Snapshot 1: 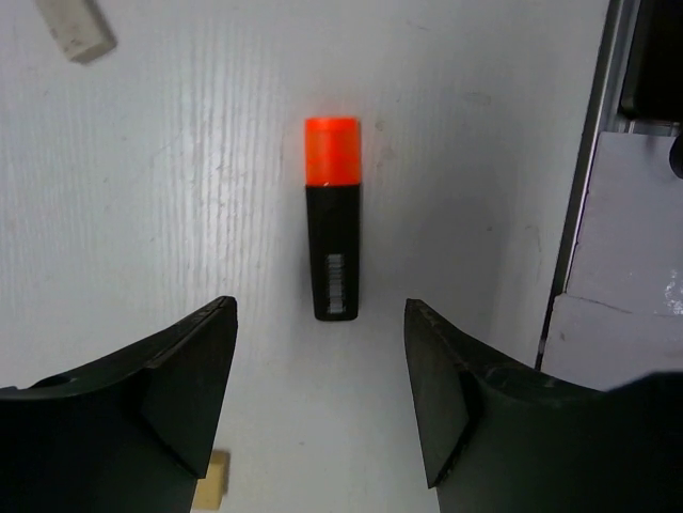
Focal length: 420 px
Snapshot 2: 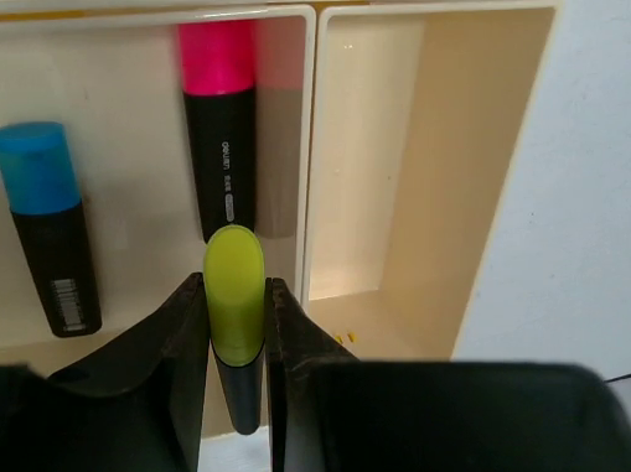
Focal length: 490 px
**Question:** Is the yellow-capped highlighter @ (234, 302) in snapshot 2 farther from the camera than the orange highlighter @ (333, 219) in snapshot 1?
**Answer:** No

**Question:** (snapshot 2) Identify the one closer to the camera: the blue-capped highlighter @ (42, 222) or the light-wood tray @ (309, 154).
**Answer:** light-wood tray

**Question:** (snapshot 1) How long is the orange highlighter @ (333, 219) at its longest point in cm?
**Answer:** 10.3

